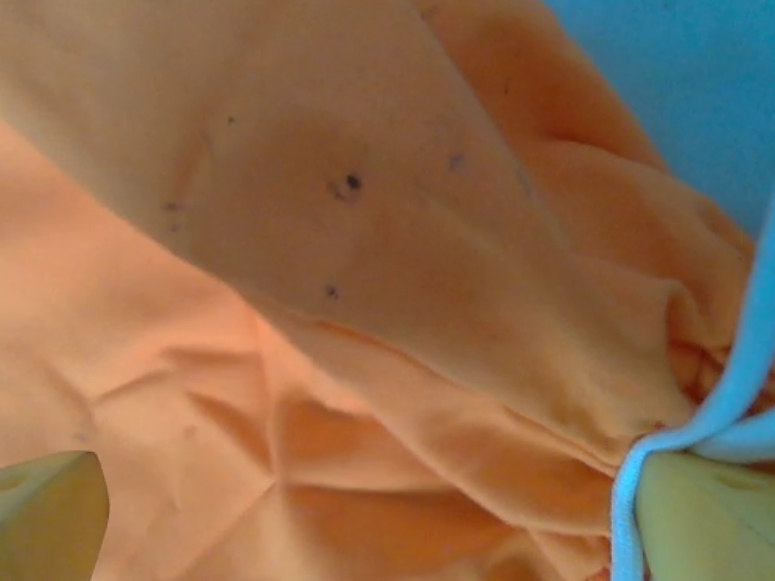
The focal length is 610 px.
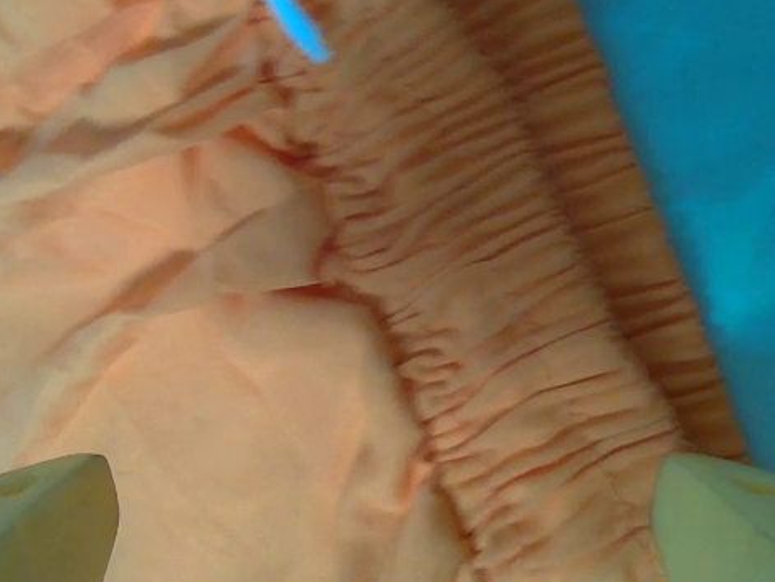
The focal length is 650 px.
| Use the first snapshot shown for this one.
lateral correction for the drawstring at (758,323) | Right 5.3 cm |
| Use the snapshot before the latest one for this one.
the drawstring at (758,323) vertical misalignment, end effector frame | Up 2.7 cm |
